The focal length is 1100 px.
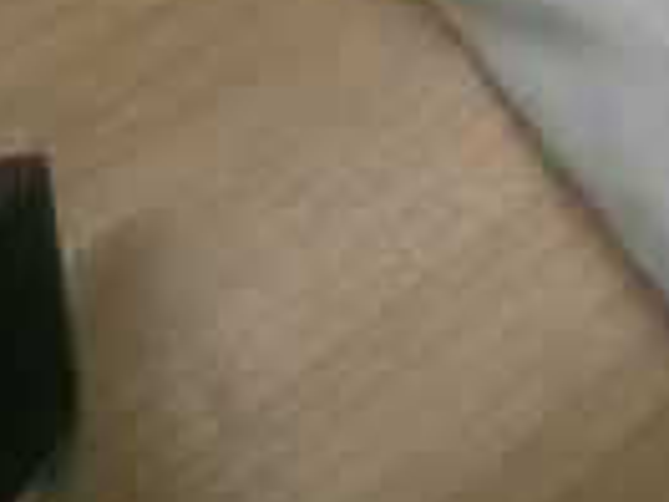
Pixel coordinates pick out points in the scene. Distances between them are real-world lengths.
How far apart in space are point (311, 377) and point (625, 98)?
1.55 inches

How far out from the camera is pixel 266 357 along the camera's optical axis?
103 mm

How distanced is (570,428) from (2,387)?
0.154 ft

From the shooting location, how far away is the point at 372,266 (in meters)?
0.103

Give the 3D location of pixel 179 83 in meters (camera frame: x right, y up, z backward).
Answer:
(-0.015, 0.017, -0.110)

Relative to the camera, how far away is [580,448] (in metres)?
0.097

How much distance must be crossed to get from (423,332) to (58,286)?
0.106ft

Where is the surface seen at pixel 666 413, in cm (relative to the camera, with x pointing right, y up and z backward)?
(3.0, -1.4, -9.7)

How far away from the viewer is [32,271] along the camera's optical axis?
84 mm

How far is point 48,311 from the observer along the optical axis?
0.087 m

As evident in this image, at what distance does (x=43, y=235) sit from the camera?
0.085 meters

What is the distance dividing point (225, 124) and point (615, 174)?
3.8 centimetres

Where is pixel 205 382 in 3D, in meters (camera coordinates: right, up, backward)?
(-0.011, -0.012, -0.103)

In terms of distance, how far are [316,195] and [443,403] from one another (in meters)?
0.023

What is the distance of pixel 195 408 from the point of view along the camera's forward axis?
0.103 m

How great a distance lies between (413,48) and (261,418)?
3.8 cm

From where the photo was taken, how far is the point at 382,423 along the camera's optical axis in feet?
0.328

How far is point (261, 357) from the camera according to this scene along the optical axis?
0.103 metres
